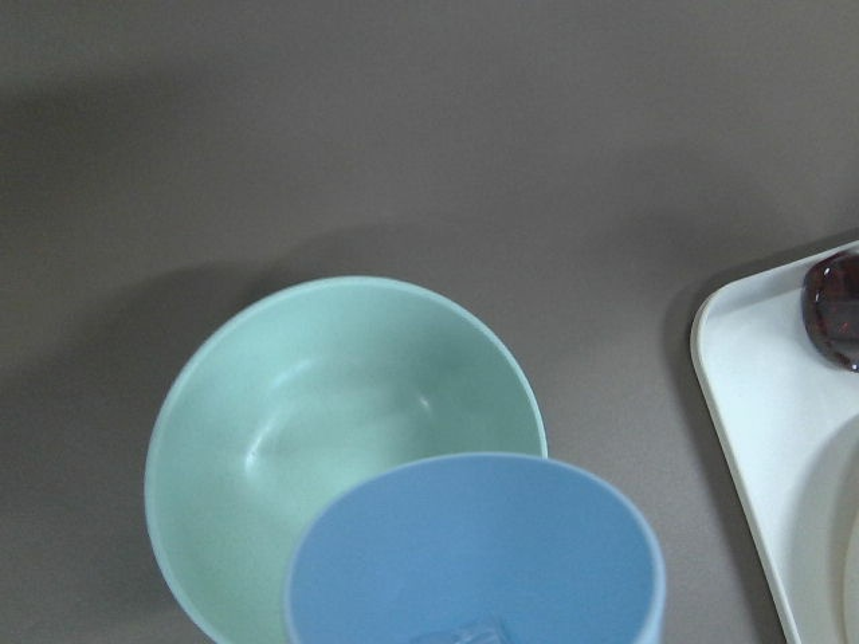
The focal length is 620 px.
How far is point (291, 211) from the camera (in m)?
0.278
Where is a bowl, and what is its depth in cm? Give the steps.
Pixel: (524, 544)
Opposite edges: (298, 548), (658, 548)
Size in pixels = 658 - 298 = 360 px
True size ≈ 8.9 cm
Depth = focal length * true size / size in pixels = 620 * 8.9 / 360 = 15.3 cm
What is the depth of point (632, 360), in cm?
31.2
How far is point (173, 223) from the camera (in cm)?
26.4
